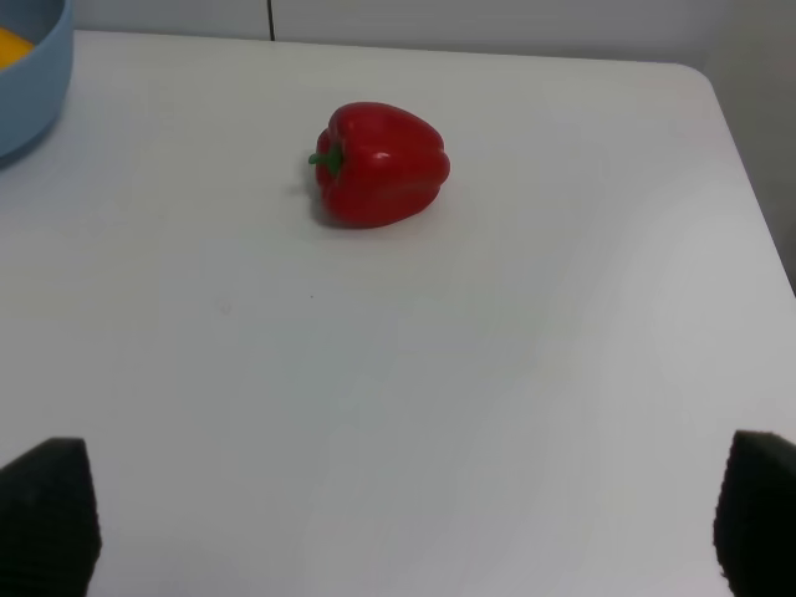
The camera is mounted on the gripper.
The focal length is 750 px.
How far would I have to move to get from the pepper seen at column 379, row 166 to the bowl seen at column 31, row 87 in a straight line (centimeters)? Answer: 23.5 cm
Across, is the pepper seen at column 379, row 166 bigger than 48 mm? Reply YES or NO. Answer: YES
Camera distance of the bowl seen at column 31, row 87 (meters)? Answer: 0.498 m
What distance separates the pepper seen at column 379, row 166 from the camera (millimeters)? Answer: 488 mm
